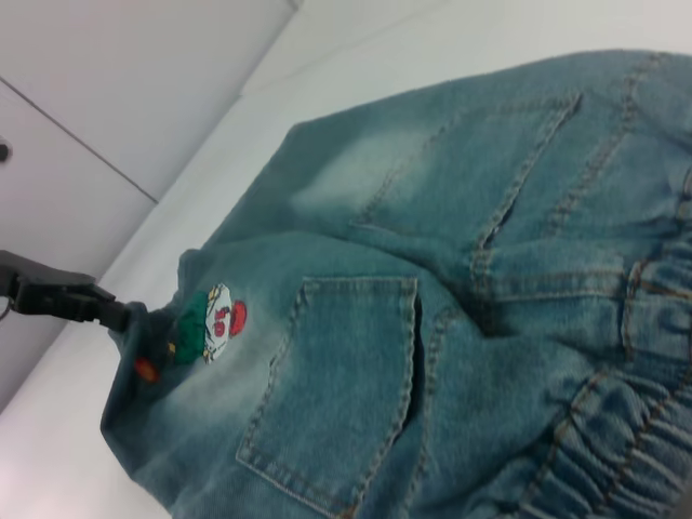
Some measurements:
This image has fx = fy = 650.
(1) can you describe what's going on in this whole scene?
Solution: a blue denim garment with stitched pockets and a gathered elastic waist is lying on a white surface. there's a colourful print near the end of one leg, where a black gripper reaches in from the left. pale panels with a dark seam are behind it.
(2) What's the depth to the spot at (105, 78)? (in millimeters) Answer in JSON.
Solution: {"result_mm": 885}
(3) Compared with the spot at (178, 68), is the spot at (287, 492) closer to the camera? Answer in JSON.
Solution: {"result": true}
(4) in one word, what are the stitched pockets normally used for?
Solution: storage
(5) Give me the range from the camera to the white wall panel located at (131, 65). (in millimeters) Answer in JSON.
Solution: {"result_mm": 903}
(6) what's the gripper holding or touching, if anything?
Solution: it's at the hem of one leg of the blue denim garment and seems to be gripping it.
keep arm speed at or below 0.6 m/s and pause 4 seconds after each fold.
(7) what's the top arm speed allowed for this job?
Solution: 0.6 m/s
